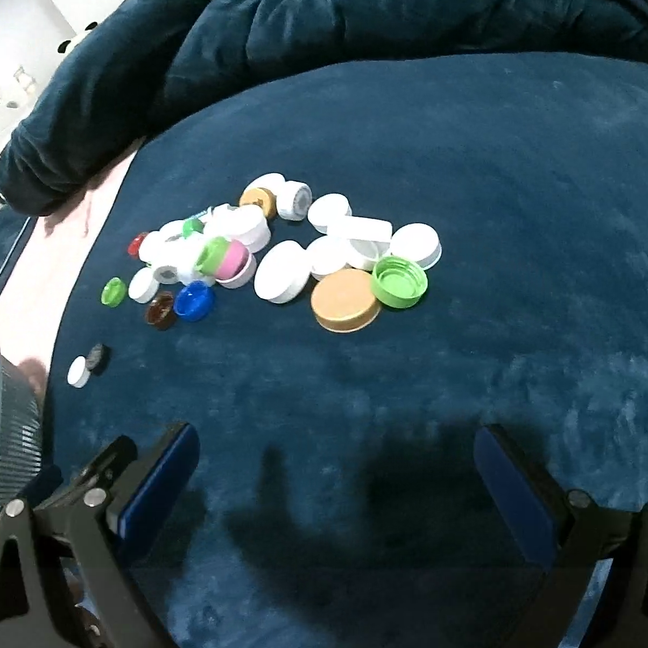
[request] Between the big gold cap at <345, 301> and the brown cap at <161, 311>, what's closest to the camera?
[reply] The big gold cap
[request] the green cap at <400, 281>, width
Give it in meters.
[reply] 0.029 m
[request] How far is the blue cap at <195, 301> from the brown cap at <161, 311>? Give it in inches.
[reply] 1.5 in
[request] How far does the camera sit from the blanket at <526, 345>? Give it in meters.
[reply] 0.136 m
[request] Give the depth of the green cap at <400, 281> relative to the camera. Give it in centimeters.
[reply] 16.5 cm
